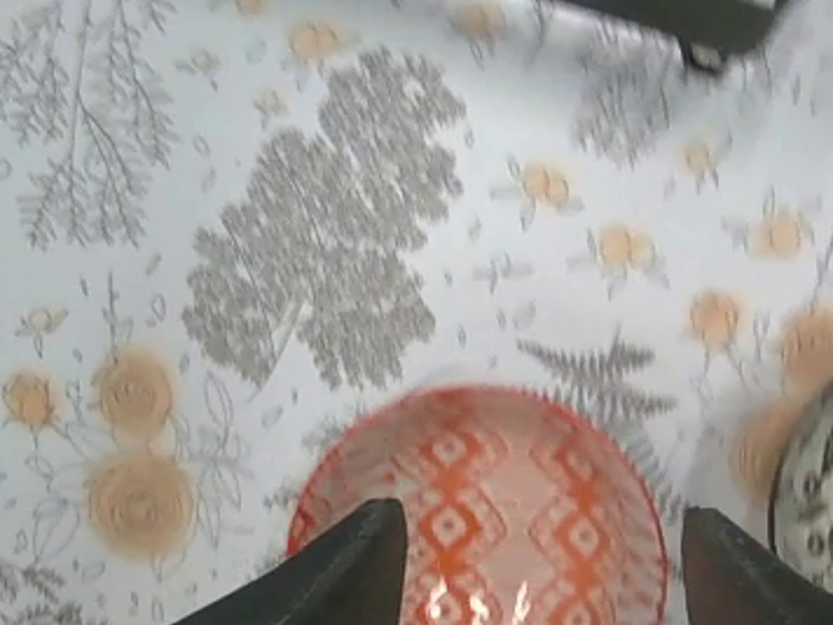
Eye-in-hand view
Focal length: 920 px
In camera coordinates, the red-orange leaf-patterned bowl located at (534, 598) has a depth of 32.6 cm.
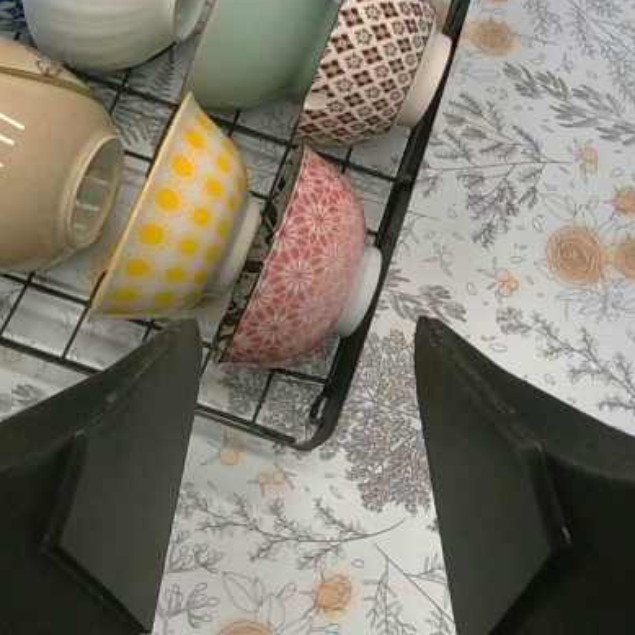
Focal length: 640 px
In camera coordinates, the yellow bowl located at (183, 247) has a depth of 27.4 cm.
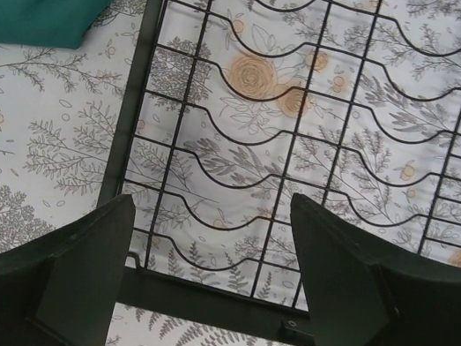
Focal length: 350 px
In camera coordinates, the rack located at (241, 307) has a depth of 25.5 cm.
